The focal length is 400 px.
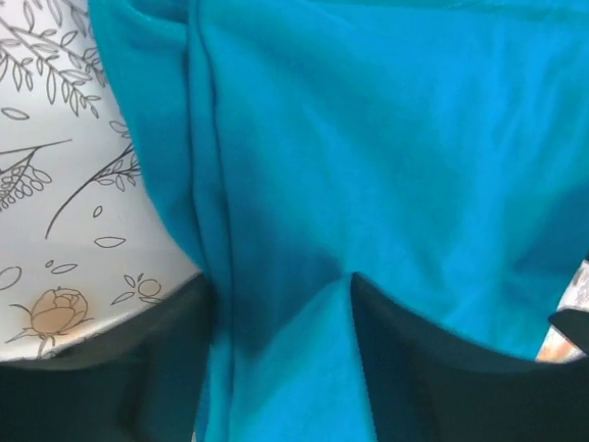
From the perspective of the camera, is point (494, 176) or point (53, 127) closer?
point (53, 127)

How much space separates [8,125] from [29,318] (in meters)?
0.06

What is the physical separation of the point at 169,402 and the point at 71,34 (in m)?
0.09

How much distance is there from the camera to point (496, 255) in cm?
19.2

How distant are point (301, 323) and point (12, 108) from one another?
0.368 ft

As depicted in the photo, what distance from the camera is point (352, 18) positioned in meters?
0.11

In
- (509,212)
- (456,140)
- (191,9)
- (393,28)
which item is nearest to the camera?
(191,9)

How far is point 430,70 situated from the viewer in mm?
129

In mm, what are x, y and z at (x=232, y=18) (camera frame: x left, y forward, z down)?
(16, 101, -51)

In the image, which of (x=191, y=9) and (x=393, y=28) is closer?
(x=191, y=9)

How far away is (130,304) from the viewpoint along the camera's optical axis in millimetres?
139

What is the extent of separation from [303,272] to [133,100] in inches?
3.02

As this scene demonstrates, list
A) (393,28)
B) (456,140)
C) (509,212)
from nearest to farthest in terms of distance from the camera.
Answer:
(393,28) < (456,140) < (509,212)

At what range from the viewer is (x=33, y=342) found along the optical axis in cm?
12.9

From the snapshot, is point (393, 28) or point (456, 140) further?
point (456, 140)

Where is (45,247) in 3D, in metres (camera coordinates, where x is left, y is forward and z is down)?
(0.075, 0.118, 0.008)

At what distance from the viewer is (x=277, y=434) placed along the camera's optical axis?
0.531 feet

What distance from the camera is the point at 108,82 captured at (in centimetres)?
10.6

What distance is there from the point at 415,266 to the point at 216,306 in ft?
0.28

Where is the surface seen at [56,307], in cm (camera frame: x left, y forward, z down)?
(7.8, 12.8, 2.8)

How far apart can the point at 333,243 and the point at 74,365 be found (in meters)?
0.10

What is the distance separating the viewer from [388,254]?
0.16 metres

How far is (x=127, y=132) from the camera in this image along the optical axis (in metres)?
0.11
